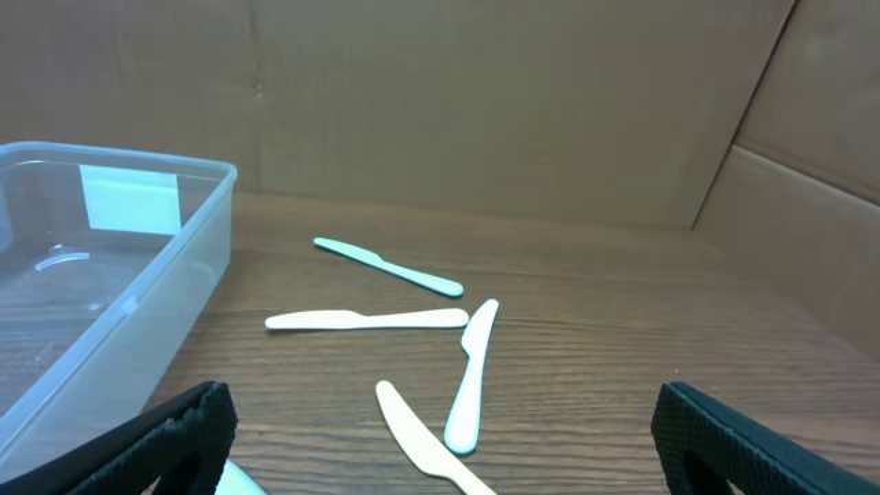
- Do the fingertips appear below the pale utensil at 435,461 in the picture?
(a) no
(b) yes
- (a) no
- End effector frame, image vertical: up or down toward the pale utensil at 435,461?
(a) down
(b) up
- (a) down
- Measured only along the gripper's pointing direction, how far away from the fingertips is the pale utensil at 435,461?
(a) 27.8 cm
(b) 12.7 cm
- (b) 12.7 cm
